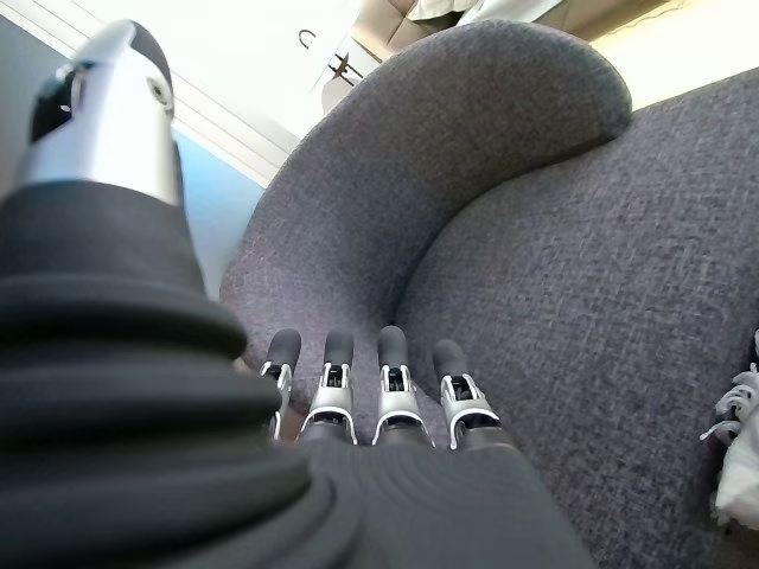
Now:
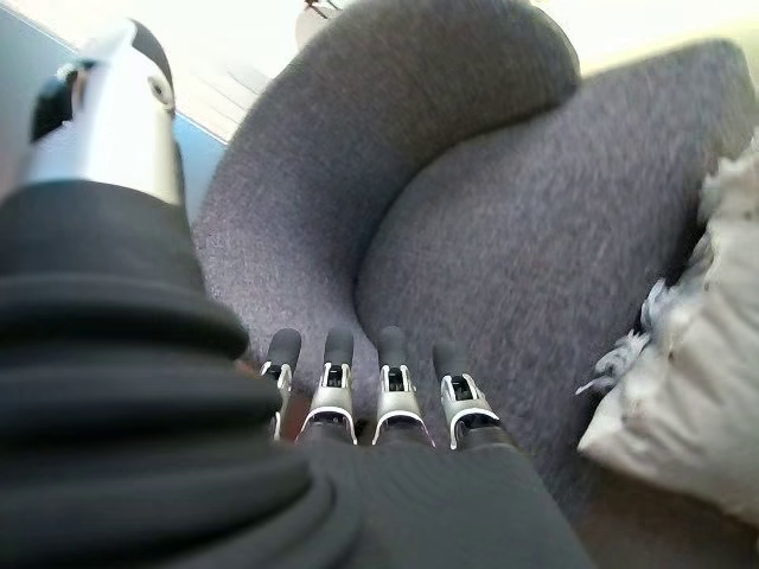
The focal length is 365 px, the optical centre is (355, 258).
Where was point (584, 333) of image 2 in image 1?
[699, 367]
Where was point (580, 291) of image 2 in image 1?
[686, 318]
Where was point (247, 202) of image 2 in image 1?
[285, 241]
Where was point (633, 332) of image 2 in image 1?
[755, 366]
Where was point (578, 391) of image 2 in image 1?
[701, 437]
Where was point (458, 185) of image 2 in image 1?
[508, 220]
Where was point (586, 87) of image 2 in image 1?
[641, 119]
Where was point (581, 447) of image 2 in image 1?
[720, 505]
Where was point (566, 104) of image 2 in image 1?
[622, 137]
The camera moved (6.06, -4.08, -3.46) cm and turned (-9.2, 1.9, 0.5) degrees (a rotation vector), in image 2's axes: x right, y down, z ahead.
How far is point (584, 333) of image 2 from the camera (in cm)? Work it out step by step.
Match in image 1: (699, 367)
Lens distortion: too large to triangulate
Depth by eye ≈ 40.3 cm
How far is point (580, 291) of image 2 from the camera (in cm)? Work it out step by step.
Match in image 1: (686, 318)
Lens distortion: too large to triangulate
Depth by eye ≈ 41.9 cm
